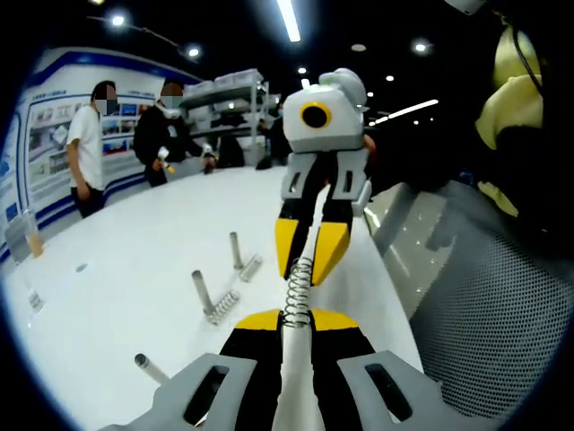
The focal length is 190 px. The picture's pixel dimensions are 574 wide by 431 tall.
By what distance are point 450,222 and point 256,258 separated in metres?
0.311

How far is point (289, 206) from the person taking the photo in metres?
0.163

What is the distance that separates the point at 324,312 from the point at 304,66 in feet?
14.668

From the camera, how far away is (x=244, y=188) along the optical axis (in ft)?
2.724

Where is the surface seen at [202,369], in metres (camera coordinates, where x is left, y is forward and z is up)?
(0.031, 0.045, -0.052)

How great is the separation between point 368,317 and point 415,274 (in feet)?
0.395

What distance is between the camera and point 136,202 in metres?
0.683

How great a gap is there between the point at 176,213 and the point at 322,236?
0.550 m

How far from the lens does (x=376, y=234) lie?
13.98 inches

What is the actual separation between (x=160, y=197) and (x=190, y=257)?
631 mm

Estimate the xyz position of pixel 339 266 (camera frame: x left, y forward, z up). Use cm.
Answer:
(-7.5, 28.2, -7.1)

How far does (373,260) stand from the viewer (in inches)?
11.35

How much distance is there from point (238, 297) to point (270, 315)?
0.143 m

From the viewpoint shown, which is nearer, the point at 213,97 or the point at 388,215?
the point at 388,215

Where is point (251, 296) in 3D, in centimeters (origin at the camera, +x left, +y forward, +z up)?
(5.0, 22.3, -9.6)

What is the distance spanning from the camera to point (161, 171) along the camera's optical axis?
116.5cm

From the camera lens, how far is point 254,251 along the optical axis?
32.5 centimetres

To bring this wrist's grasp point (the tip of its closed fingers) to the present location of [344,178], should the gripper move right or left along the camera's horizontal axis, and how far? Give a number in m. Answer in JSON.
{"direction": "right", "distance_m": 0.043}

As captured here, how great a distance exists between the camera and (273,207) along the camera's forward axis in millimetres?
550

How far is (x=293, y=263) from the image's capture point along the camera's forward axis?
0.468 ft

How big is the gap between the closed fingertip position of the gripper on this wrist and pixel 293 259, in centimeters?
4.1

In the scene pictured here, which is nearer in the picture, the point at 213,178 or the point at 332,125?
the point at 332,125

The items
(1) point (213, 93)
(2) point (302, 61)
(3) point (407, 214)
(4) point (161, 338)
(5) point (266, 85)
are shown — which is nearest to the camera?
(4) point (161, 338)

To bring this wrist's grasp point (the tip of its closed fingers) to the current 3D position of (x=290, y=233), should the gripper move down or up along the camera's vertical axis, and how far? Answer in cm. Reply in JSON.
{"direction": "up", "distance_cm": 4.8}

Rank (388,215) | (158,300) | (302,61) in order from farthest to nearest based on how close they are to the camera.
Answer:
(302,61)
(388,215)
(158,300)

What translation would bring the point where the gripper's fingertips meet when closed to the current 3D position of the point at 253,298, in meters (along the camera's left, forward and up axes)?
(0.051, 0.105, -0.039)

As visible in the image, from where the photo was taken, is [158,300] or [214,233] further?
[214,233]
